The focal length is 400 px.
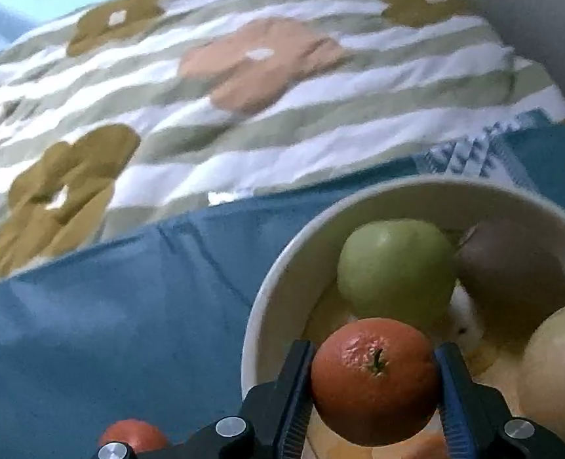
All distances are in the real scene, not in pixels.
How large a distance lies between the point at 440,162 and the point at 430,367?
7.32 inches

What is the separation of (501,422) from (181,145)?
1.833ft

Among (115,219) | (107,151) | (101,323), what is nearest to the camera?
(101,323)

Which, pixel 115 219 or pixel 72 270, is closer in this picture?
pixel 72 270

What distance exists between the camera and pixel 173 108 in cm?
61.0

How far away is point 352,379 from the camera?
9.4cm

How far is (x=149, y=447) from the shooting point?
0.482 feet

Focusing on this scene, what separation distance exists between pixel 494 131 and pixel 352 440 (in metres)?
0.244

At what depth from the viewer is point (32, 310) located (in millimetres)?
222

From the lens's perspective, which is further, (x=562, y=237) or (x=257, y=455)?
(x=562, y=237)

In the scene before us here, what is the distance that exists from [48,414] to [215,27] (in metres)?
0.760

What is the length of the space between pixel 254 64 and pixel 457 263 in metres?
0.582

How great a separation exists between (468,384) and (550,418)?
0.218 ft

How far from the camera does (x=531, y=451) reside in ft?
0.183

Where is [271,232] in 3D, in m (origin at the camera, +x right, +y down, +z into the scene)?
(-0.007, 0.001, 0.233)

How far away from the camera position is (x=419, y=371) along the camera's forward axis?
93 mm

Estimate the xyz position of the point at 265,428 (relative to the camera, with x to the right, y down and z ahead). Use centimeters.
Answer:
(-0.5, 4.2, 7.9)

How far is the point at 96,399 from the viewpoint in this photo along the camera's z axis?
0.187m

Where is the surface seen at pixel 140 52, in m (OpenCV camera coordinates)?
(-0.305, -0.353, 0.734)

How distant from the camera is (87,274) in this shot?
232 mm

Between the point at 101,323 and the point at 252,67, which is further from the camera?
the point at 252,67

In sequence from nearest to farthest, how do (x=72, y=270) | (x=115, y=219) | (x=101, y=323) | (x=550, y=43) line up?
1. (x=101, y=323)
2. (x=72, y=270)
3. (x=115, y=219)
4. (x=550, y=43)

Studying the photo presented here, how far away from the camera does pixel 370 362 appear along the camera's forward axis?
94mm
